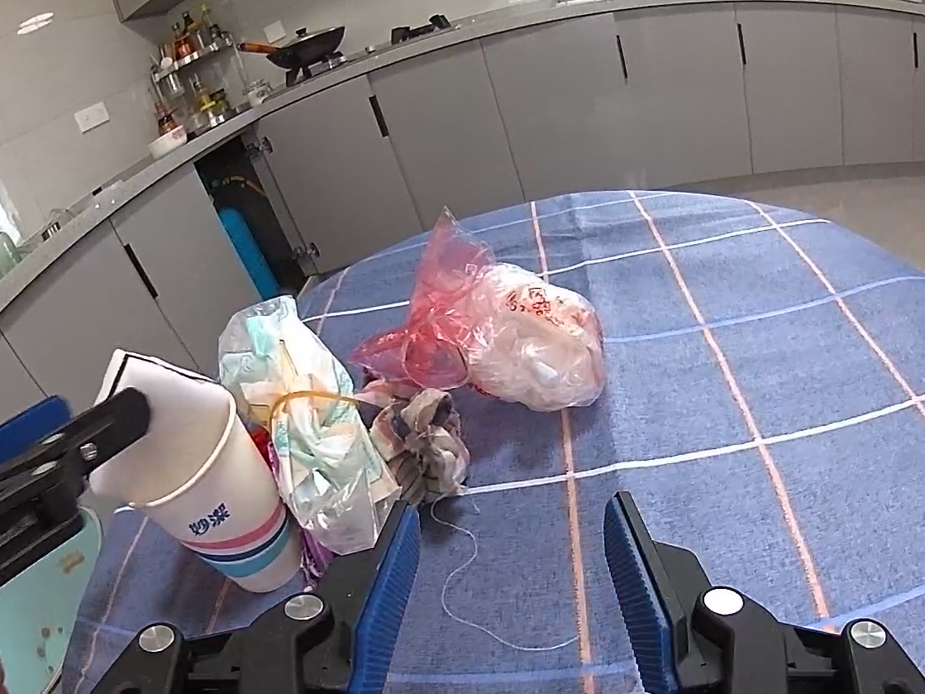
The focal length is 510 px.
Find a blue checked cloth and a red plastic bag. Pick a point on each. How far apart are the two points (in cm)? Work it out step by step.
Blue checked cloth: at (808, 415), depth ≈ 21.1 cm
Red plastic bag: at (487, 326), depth ≈ 22.1 cm
Gap in the image plane ≈ 15.6 cm
Depth gap = 22.1 - 21.1 = 1.0 cm
Straight-line distance = √(gap in the image plane² + depth gap²) = √(15.6² + 1.0²) = 15.6 cm
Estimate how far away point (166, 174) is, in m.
1.010
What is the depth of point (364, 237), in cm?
176.8
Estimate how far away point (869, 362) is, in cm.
21.8
